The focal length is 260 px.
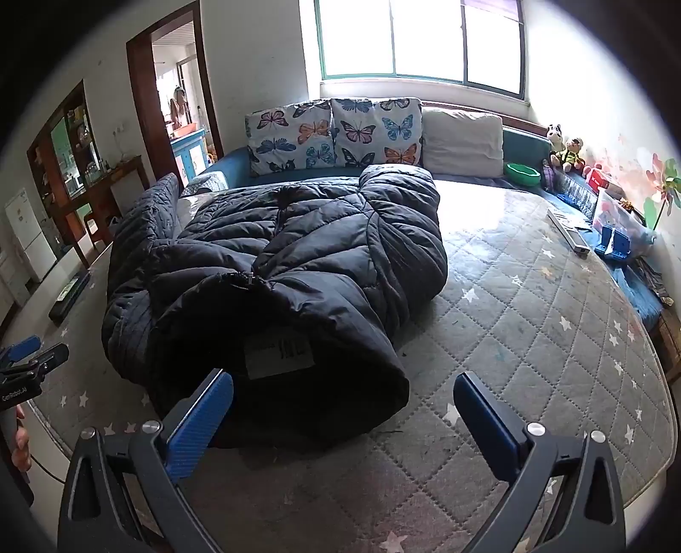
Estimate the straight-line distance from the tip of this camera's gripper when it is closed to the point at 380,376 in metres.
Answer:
0.045

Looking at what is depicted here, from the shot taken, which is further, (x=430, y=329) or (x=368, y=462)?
(x=430, y=329)

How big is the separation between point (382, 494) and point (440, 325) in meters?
0.165

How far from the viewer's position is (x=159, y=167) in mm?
1748

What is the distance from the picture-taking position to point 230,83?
4.318ft

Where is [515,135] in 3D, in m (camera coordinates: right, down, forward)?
(1.276, -1.163, 1.351)

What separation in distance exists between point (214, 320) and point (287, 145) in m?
1.599

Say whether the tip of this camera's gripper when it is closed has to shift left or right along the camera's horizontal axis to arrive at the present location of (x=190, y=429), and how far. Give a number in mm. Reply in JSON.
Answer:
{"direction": "left", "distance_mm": 52}

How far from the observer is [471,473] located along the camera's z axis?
0.463 ft

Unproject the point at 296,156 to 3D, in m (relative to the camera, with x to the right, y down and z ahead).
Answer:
(-0.286, -0.846, 1.450)

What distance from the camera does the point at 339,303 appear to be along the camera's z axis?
14.9cm

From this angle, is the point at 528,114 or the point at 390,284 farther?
the point at 528,114

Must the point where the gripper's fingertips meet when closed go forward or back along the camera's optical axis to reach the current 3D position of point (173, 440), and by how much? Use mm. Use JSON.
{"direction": "back", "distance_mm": 71}

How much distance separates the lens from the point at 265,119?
4.347ft

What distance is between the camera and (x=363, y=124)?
53.20 inches

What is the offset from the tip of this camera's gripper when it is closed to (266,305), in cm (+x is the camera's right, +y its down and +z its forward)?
(-4.2, -3.0, 0.6)

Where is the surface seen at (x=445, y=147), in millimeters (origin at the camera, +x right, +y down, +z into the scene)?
(679, -952, 1427)

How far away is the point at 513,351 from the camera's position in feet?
0.693

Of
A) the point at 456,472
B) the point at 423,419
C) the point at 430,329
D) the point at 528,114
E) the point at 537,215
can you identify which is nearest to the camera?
the point at 456,472

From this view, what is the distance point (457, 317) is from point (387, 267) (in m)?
0.098

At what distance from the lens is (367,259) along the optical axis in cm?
21.2

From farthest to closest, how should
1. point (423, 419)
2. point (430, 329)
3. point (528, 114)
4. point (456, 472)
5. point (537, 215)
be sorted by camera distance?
point (528, 114) > point (537, 215) > point (430, 329) > point (423, 419) > point (456, 472)

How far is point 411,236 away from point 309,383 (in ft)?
0.540

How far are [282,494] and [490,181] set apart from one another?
5.848 feet

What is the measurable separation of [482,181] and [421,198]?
145.4 centimetres

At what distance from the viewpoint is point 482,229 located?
369 millimetres

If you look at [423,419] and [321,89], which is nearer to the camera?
[423,419]
